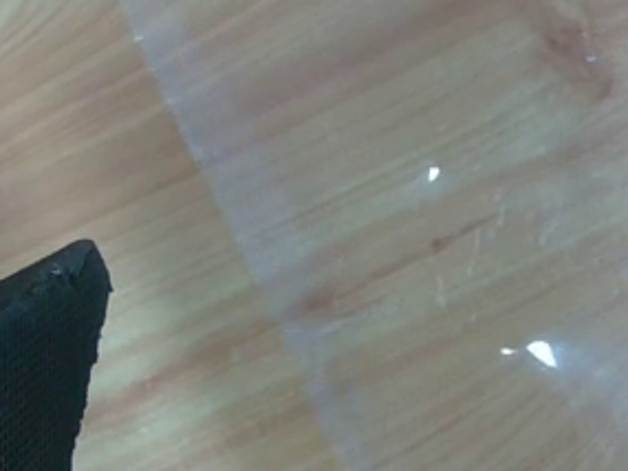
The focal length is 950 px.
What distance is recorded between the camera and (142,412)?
27.9 cm

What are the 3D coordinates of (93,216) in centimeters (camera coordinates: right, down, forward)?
(-6.3, -0.6, 27.8)

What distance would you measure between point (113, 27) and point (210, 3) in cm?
2.9

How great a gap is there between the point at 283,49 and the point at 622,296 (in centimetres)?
12.1

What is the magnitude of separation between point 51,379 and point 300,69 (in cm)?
16.0

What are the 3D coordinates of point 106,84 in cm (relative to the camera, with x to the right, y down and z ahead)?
(-5.9, -4.4, 27.7)

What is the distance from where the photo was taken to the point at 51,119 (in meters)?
0.278

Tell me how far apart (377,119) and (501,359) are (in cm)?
7.7

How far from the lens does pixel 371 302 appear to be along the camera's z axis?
0.901 feet

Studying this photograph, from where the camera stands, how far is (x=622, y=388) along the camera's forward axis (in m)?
0.271

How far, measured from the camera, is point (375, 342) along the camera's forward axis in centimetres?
27.5

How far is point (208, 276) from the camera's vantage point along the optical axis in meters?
0.277

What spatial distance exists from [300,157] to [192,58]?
0.042 metres

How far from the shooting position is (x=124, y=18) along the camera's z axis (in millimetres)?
276

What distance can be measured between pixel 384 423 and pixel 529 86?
0.105 metres

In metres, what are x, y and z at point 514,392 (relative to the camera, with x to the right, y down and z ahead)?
(0.058, 0.045, 0.273)

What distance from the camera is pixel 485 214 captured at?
272 mm

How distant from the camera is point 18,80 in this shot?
27.8 cm
